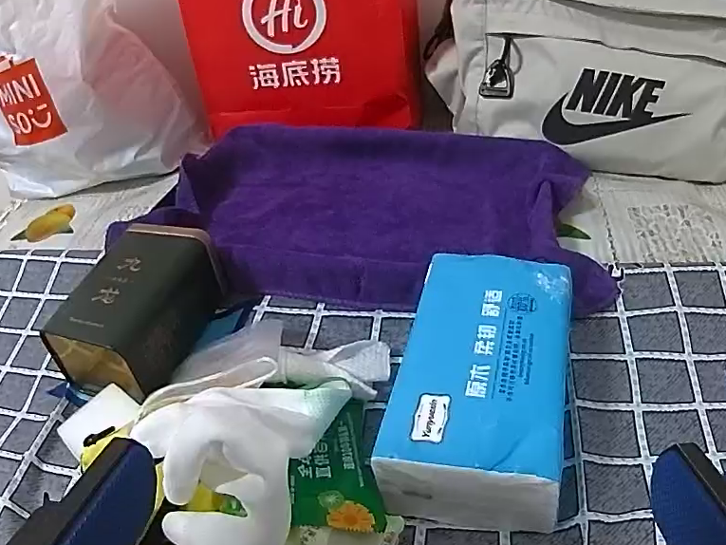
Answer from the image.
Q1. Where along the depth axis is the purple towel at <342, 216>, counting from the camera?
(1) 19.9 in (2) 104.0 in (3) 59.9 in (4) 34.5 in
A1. 1

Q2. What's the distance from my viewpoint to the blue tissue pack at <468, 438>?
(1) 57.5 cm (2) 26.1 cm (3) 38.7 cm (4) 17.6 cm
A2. 2

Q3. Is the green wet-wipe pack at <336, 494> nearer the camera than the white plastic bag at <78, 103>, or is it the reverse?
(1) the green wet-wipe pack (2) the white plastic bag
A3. 1

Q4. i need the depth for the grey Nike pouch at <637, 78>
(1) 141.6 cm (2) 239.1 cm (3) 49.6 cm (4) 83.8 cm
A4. 3

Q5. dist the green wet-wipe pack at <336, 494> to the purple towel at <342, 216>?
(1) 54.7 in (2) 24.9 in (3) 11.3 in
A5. 3

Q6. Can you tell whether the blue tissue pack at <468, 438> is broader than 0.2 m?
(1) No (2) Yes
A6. 1

